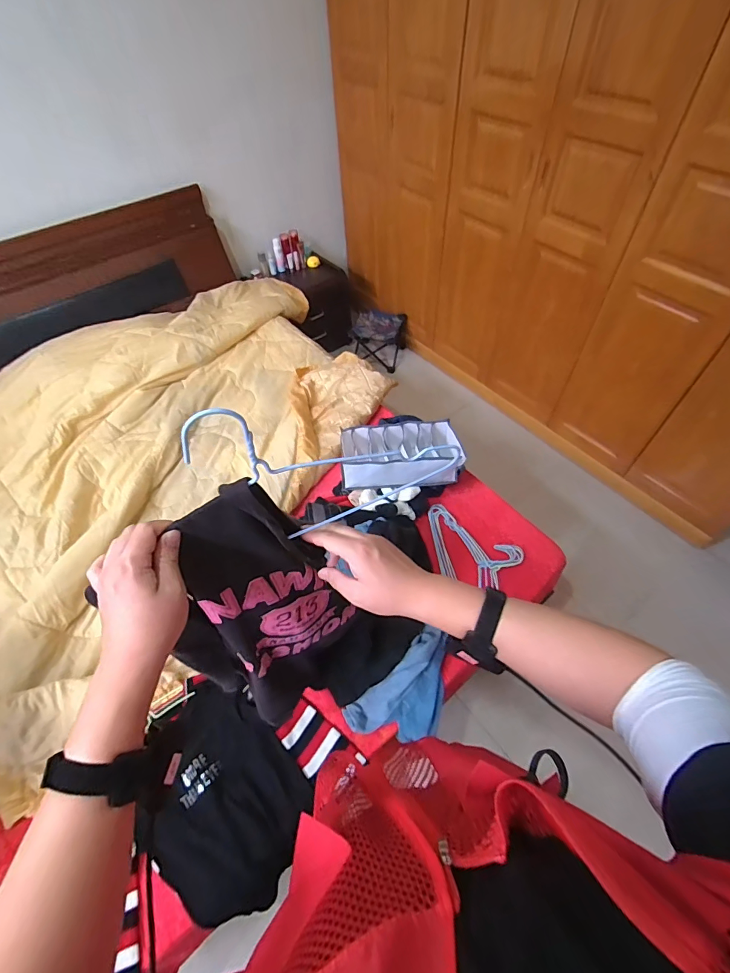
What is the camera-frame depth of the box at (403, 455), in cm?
129.5
